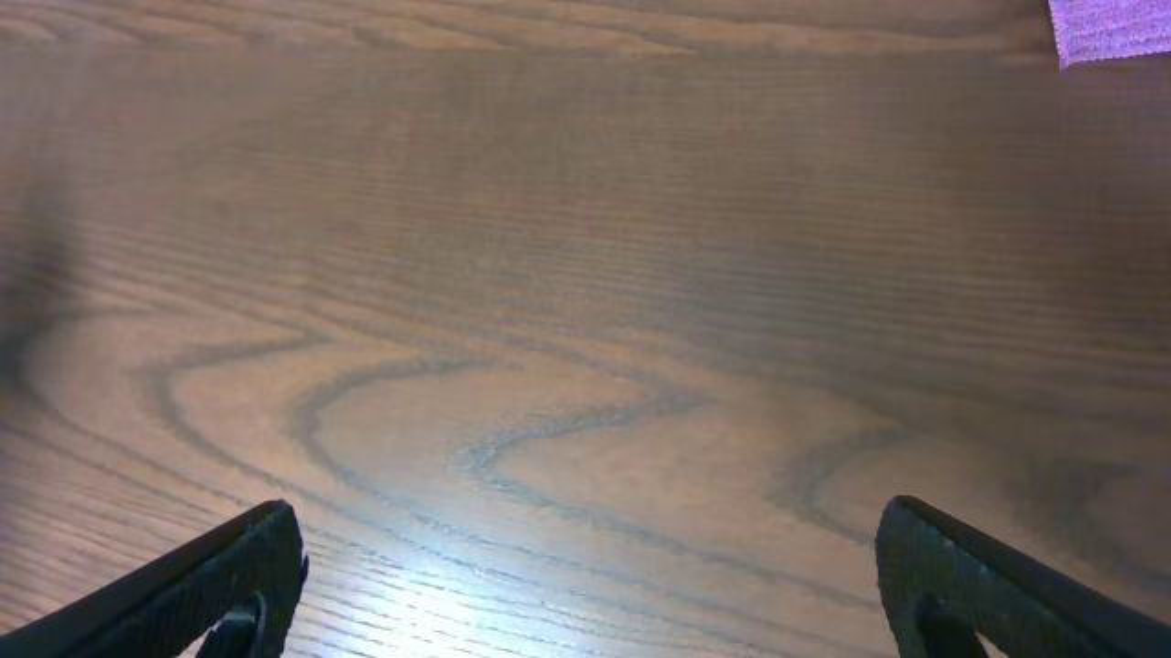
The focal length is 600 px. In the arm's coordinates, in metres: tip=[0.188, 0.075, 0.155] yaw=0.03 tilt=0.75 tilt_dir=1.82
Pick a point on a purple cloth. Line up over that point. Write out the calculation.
Purple cloth: pixel (1104, 33)
Where the gripper would land: (659, 521)
Error right in the image ≈ 0.202 m
Error up in the image ≈ 0.203 m
Image right, in the arm's axes = (cos(yaw), sin(yaw)) = (cos(0.03), sin(0.03)) = (1.000, 0.030)
Image up, in the arm's axes = (-sin(yaw), cos(yaw)) = (-0.030, 1.000)
Move = error right × image right + error up × image up = 0.202 × (1.000, 0.030) + 0.203 × (-0.030, 1.000) = (0.196, 0.209) m
New position = tip + move = (0.188, 0.075) + (0.196, 0.209) = (0.384, 0.284) m
Distance to move = √(0.196² + 0.209²) = 0.287 m
Already lined up (within 0.02 m)? 0.287 ≥ 0.02, so no
